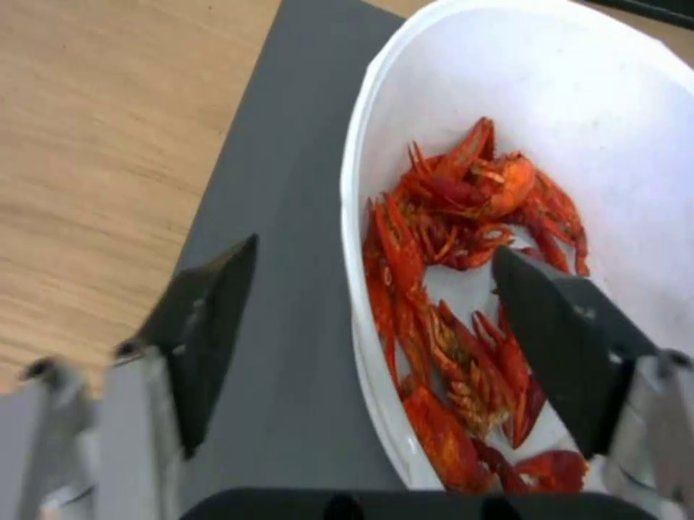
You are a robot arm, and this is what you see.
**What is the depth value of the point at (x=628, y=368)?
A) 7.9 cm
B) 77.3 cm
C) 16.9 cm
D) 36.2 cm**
A

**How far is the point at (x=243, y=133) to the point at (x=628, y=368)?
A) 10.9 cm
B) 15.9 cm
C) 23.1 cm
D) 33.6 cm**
C

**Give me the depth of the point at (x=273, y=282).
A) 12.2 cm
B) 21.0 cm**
B

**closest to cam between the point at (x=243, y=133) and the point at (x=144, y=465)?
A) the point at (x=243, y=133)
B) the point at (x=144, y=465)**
B

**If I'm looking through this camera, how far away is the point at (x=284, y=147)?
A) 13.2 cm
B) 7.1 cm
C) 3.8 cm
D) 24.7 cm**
D

